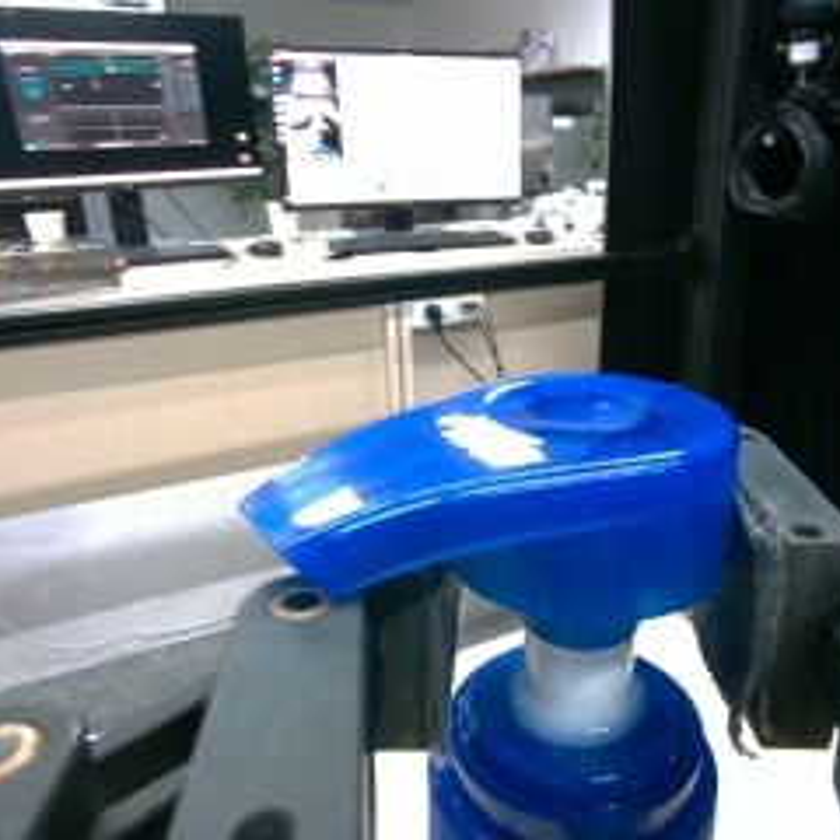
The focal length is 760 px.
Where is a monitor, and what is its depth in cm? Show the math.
Location: (393, 120)
Endpoints: (274, 127), (519, 127)
Size in the image = 519 − 274 = 245 px
Actual size ≈ 59.3 cm
Depth = focal length × actual size ÷ size in the image = 760 × 59.3 ÷ 245 = 184.0 cm
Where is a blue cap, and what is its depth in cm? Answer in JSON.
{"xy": [551, 481], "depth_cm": 7.3}
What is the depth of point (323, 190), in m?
1.802
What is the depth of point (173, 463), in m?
1.551
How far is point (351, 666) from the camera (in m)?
0.065
